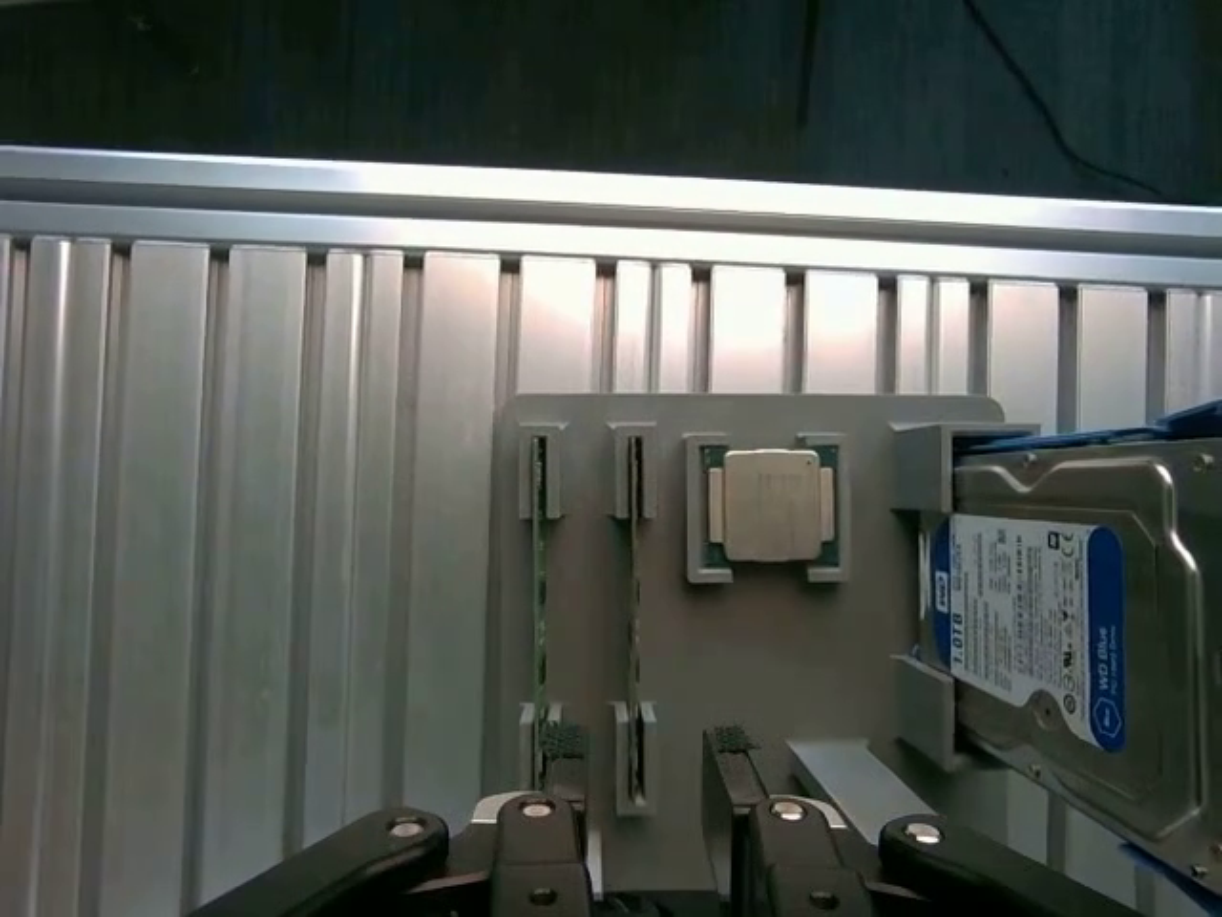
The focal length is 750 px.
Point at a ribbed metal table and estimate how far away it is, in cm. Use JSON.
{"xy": [285, 574], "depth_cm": 30.4}
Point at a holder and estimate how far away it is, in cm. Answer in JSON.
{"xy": [764, 650], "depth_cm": 30.4}
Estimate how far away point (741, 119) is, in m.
1.196
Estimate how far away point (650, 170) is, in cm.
118.1
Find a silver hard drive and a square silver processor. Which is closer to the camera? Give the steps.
Silver hard drive: pixel (1039, 612), depth ≈ 22.3 cm
Square silver processor: pixel (772, 507), depth ≈ 29.2 cm
Depths: 22.3 < 29.2
Answer: silver hard drive
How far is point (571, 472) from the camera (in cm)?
30.4
